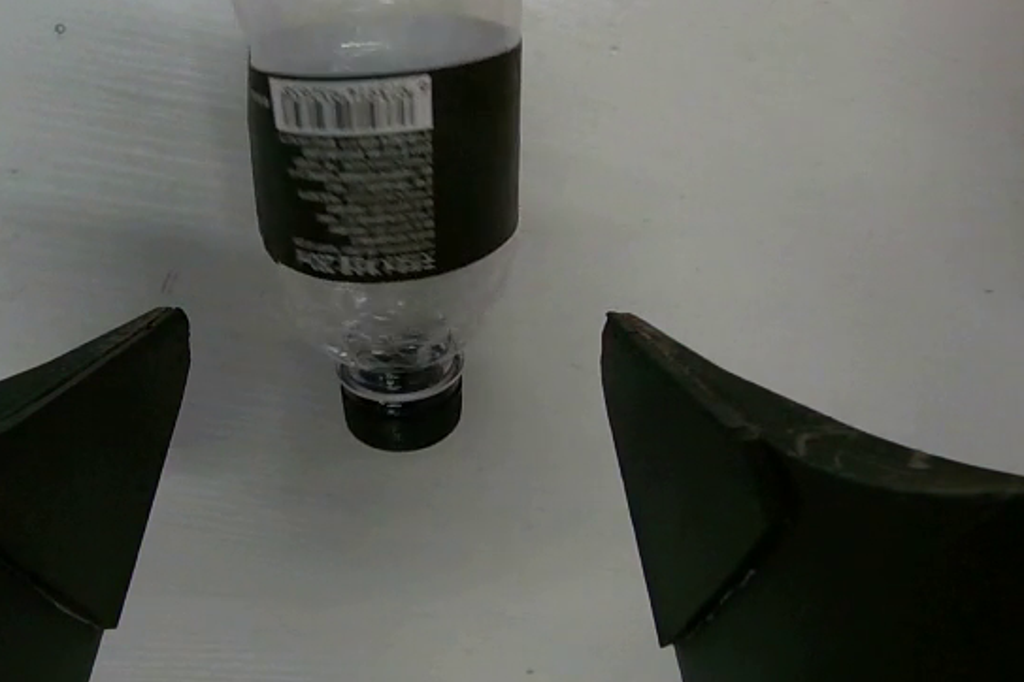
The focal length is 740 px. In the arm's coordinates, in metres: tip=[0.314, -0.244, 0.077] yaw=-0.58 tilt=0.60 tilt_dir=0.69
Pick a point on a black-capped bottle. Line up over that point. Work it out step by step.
Black-capped bottle: at (379, 193)
Spot straight below the gripper: (380, 300)
Offset right in the picture: about 0.000 m
Offset up in the picture: about 0.026 m
Picture right, in the arm's axes = (cos(yaw), sin(yaw)) = (cos(-0.58), sin(-0.58)) = (0.836, -0.548)
Picture up, in the arm's axes = (-sin(yaw), cos(yaw)) = (0.548, 0.836)
Move = offset right * picture right + offset up * picture up = 0.000 * (0.836, -0.548) + 0.026 * (0.548, 0.836) = (0.014, 0.022) m
Target = tip + move = (0.314, -0.244) + (0.014, 0.022) = (0.328, -0.222) m
Distance to move = sqrt(0.014^2 + 0.022^2) = 0.026 m
Lined up already (within 0.02 m)? 0.026 >= 0.02, so no
